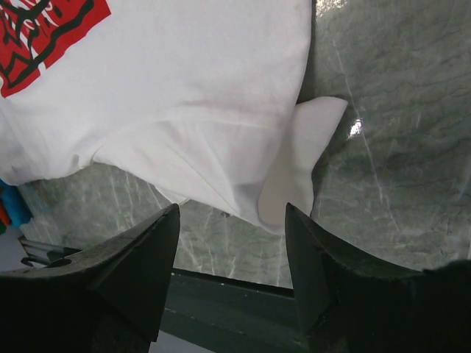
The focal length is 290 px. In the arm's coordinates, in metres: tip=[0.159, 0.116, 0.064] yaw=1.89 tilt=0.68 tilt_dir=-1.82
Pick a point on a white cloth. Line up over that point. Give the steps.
White cloth: at (175, 93)
Spot straight below the gripper: (270, 177)
Offset right in the picture ≈ -0.089 m
Offset up in the picture ≈ 0.036 m
Picture right, in the arm's axes = (cos(yaw), sin(yaw)) = (cos(1.89), sin(1.89)) = (-0.314, 0.949)
Picture up, in the arm's axes = (-sin(yaw), cos(yaw)) = (-0.949, -0.314)
Move = offset right × picture right + offset up × picture up = -0.089 × (-0.314, 0.949) + 0.036 × (-0.949, -0.314) = (-0.006, -0.096) m
Target = tip + move = (0.159, 0.116) + (-0.006, -0.096) = (0.153, 0.020) m
Distance to move = √((-0.006)² + (-0.096)²) = 0.096 m
Lined up before the move (within 0.02 m)? 0.096 ≥ 0.02, so no
